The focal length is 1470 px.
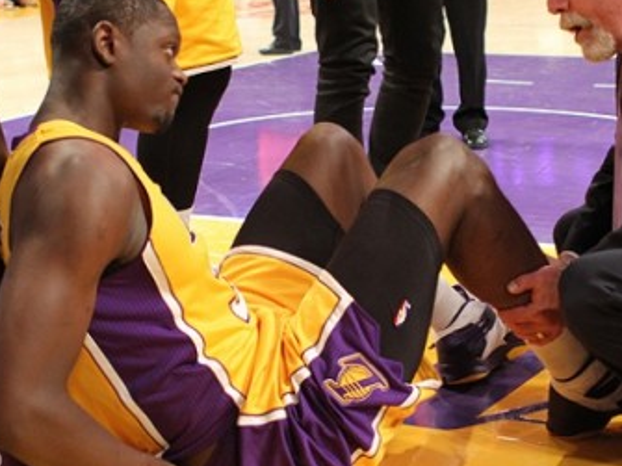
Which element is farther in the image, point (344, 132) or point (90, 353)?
point (344, 132)

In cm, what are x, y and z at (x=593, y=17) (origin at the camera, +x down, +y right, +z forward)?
(-42, 55, 286)

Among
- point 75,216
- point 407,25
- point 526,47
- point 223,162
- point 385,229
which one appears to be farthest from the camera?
point 526,47

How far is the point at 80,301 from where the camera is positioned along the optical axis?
7.76 feet

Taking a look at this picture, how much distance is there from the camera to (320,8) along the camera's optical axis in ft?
13.3

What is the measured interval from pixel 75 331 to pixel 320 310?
1.89 ft

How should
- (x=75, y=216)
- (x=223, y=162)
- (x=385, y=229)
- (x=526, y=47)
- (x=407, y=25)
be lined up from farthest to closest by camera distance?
1. (x=526, y=47)
2. (x=223, y=162)
3. (x=407, y=25)
4. (x=385, y=229)
5. (x=75, y=216)

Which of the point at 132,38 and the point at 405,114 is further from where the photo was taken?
the point at 405,114

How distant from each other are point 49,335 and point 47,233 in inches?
6.3

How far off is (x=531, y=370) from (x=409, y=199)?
2.77ft

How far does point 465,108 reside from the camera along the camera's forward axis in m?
6.22

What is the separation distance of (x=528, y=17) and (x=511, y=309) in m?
8.66

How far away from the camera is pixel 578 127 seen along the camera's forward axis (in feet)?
21.0

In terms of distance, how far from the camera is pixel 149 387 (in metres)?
2.59

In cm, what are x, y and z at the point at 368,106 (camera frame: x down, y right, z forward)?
(-61, 28, 706)

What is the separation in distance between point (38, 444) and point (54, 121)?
1.81 ft

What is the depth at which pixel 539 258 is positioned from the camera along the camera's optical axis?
3.02 metres

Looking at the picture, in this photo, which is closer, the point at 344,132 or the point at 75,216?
the point at 75,216

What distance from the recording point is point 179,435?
2661 millimetres

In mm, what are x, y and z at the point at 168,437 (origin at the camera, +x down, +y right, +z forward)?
(367, -256, 2662)

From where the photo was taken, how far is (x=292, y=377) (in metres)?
2.73

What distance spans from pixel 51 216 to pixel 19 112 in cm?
529

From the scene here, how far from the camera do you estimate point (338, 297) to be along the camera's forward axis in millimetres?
2785
